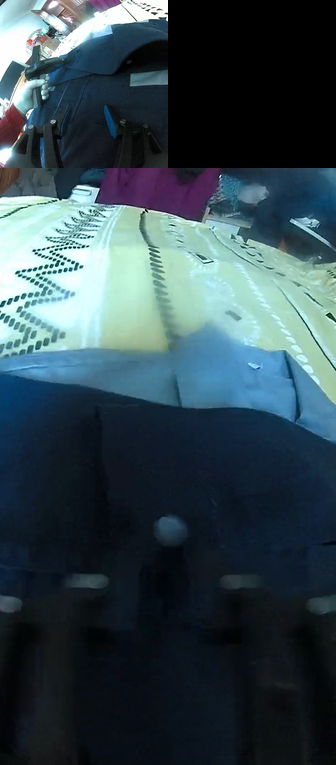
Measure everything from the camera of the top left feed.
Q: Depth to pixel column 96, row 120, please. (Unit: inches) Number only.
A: 4.9
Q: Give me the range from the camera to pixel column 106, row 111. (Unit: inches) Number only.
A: 4.1
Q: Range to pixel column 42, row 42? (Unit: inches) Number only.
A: 59.7
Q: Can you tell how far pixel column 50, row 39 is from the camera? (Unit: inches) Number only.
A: 66.0
